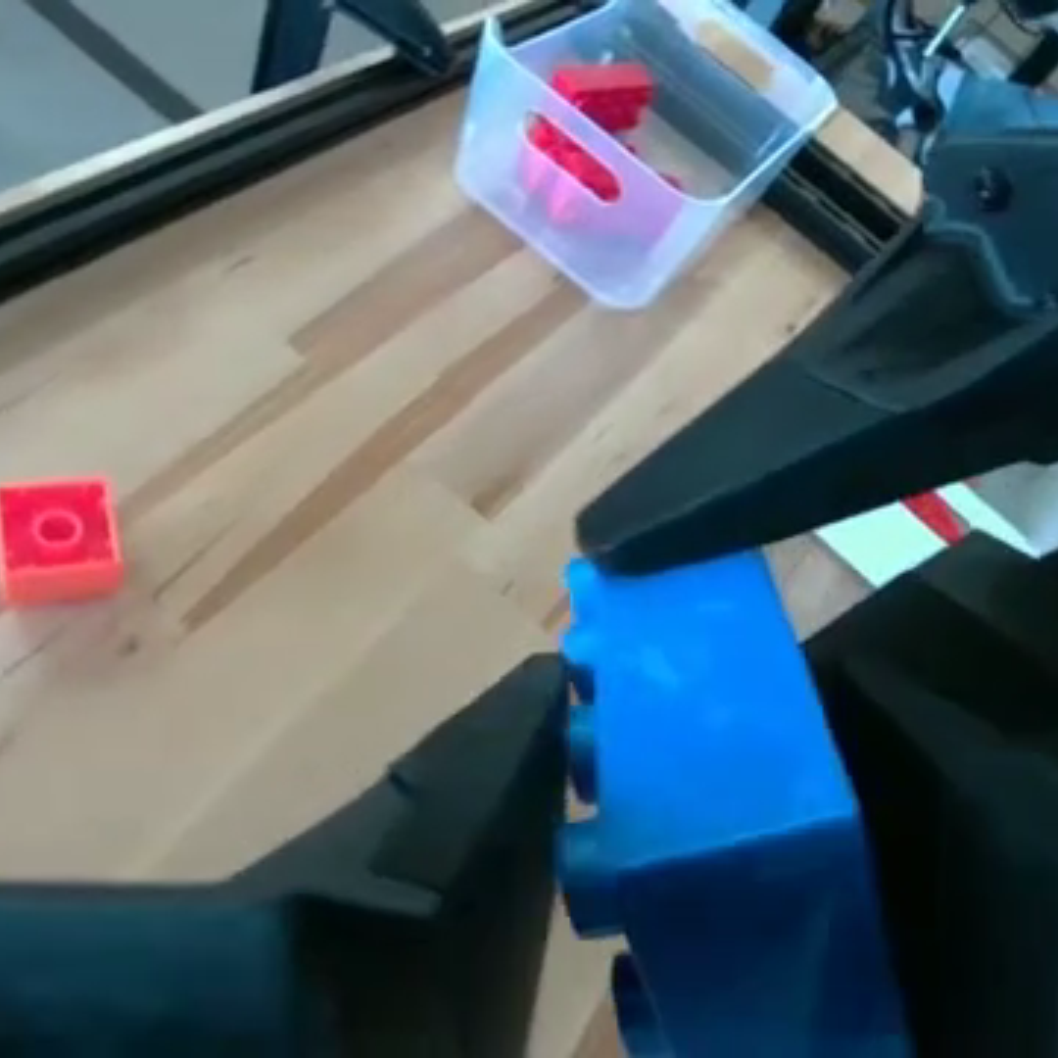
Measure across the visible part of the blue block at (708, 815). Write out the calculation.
Actual size ≈ 2.5 cm
Endpoints: (564, 847), (851, 785)
Apparent size = √((851 - 564)² + (847 - 785)²) = 294 px
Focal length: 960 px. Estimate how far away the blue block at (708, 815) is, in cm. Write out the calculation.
Depth = focal length · actual size / apparent size = 960 · 2.5 / 294 = 8.2 cm
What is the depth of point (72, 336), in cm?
34.7
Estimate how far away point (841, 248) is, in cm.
59.9
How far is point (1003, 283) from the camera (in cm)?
13.3
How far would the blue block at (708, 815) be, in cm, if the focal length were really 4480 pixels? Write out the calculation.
Depth = focal length · actual size / apparent size = 4480 · 2.5 / 294 = 38.1 cm
